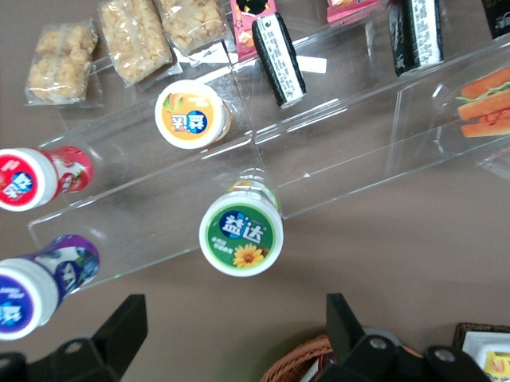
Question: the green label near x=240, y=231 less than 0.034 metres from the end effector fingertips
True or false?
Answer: False.

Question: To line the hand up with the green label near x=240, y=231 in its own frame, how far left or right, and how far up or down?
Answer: Left 0.002 metres / up 0.023 metres.

